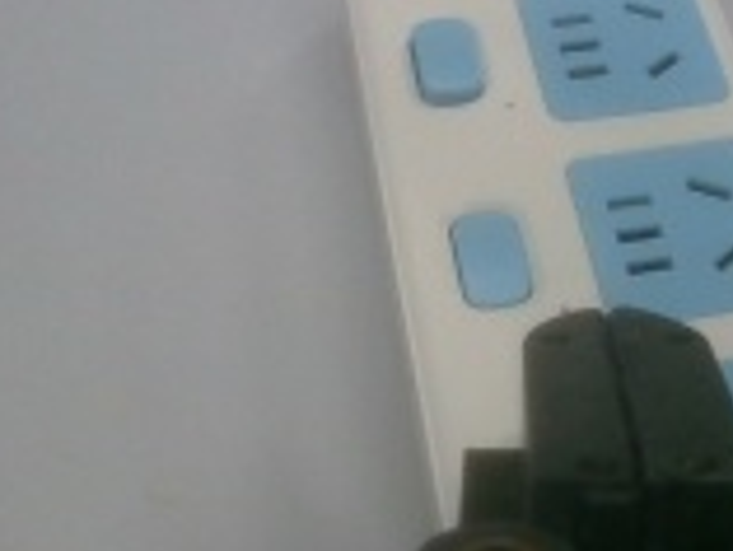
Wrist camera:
Query: does the camera sit more than 33 centimeters from the switch at (492, 263)
Result: No.
Query: The surface at (711, 543): less than 20 centimeters from camera?
Result: Yes.
Query: Am I right that the surface at (343, 492) is closer to the camera than the surface at (63, 212), or not?
Result: Yes.
